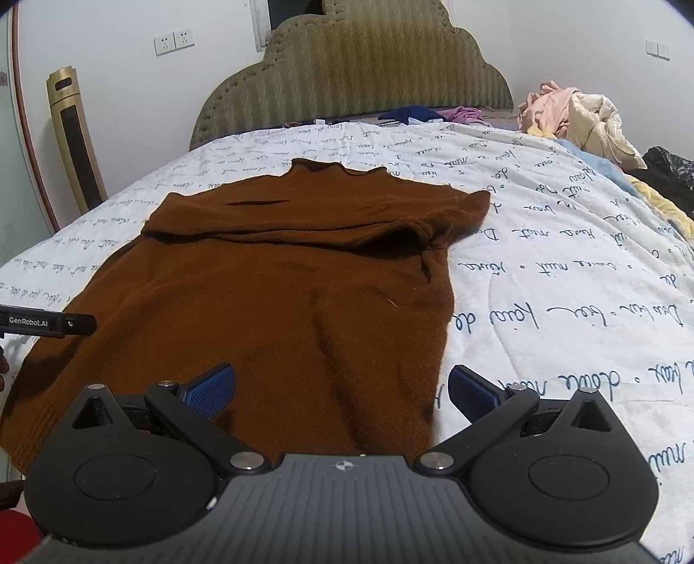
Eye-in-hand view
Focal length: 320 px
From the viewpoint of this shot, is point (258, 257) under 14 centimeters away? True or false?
false

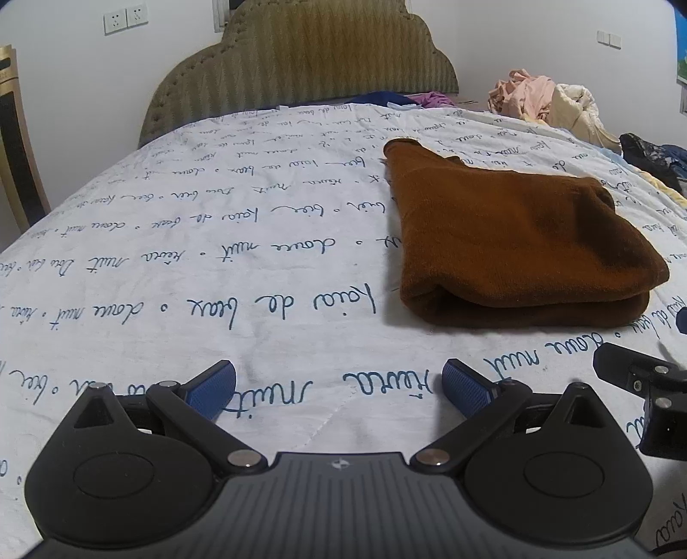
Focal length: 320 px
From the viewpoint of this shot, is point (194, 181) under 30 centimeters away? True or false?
false

